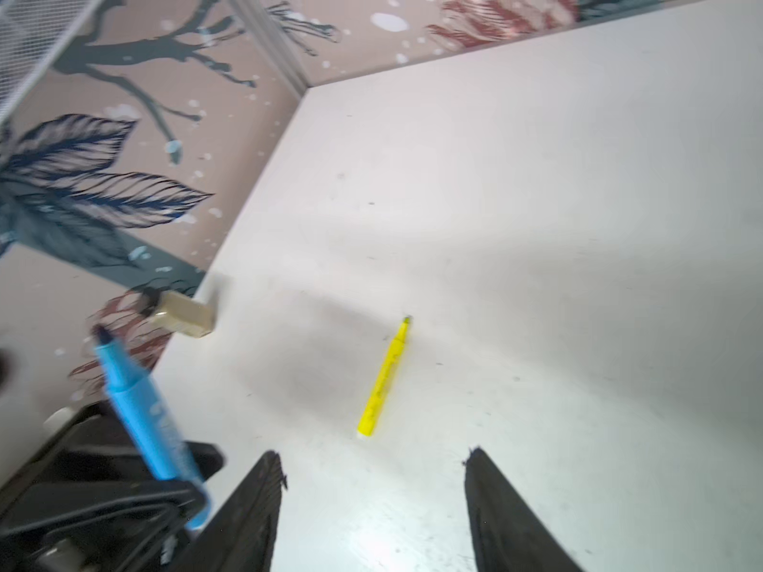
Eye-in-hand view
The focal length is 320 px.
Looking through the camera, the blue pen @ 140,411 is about 0.164 meters away.
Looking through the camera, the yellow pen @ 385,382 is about 0.331 meters away.
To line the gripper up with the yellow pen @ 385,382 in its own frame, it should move 0.015 meters right and 0.148 meters down.
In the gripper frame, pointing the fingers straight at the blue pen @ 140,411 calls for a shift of 0.118 meters left and 0.042 meters down.
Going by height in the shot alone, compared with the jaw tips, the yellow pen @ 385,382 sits higher.
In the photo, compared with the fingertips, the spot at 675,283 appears higher.
